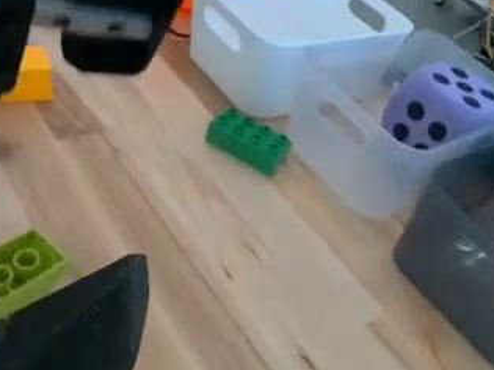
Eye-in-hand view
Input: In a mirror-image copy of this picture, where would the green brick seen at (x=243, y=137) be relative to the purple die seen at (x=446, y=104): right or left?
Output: right
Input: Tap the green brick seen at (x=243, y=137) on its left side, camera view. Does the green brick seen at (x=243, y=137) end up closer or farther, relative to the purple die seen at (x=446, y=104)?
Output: closer
